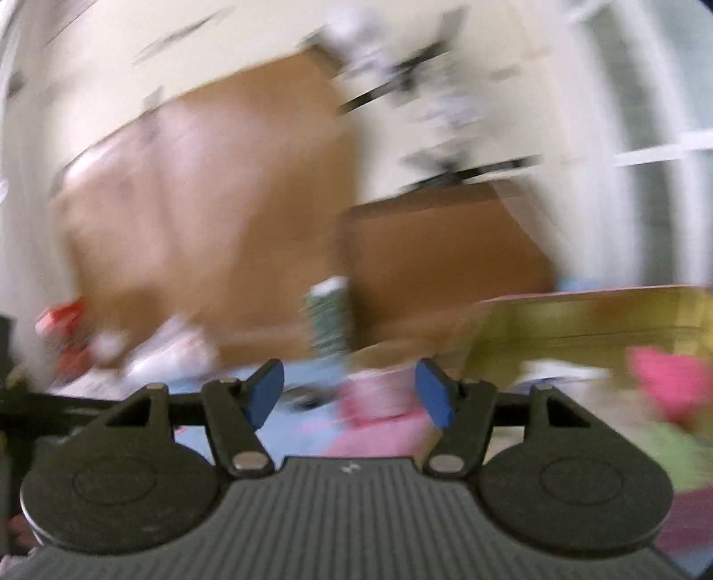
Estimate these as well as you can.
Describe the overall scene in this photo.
A black gripper with blue-tipped fingers is in the foreground, facing a blurry, cluttered surface. Behind it are large brown panels against a pale wall, an open box holding colorful items on the right, and a window with white bars.
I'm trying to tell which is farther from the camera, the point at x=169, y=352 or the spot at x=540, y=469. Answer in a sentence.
As for the point at x=169, y=352 and the spot at x=540, y=469, the farther away is the point at x=169, y=352.
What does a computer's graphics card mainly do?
It processes and produces the images shown on the screen.
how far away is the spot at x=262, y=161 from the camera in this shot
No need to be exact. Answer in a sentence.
The distance from the camera to the spot at x=262, y=161 is 54 cm.
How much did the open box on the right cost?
The photo doesn't show what the box cost, so I can't tell.
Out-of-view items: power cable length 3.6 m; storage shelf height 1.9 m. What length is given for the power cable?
3.6 m
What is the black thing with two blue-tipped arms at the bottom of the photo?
A robot gripper
